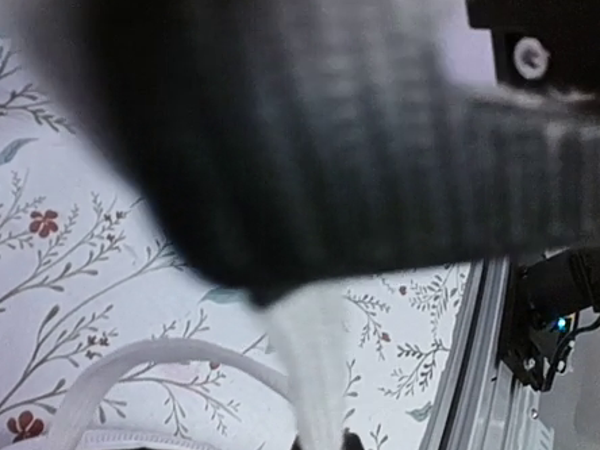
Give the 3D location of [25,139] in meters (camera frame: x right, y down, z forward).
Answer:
(-0.130, -0.039, 0.189)

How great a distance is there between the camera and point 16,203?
0.578 feet

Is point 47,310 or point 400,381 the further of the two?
point 400,381

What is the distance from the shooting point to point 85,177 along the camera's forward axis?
0.204m

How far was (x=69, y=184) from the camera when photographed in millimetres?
197

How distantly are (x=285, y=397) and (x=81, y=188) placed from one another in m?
0.141

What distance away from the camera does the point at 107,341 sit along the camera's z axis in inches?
7.05

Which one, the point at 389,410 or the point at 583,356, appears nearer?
the point at 389,410

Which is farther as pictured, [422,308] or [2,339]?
[422,308]

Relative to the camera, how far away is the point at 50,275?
0.175 meters

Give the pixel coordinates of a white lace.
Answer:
(310, 361)

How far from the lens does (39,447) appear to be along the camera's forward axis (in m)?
0.124

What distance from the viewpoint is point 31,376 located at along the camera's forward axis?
0.152m

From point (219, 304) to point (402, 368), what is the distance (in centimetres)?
13.1

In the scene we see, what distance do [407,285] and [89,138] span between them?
229 millimetres

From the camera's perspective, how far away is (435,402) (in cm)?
28.6

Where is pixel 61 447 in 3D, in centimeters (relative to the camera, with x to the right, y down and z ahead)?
(-8.3, 7.7, 13.3)

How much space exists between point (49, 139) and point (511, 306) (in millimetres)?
390
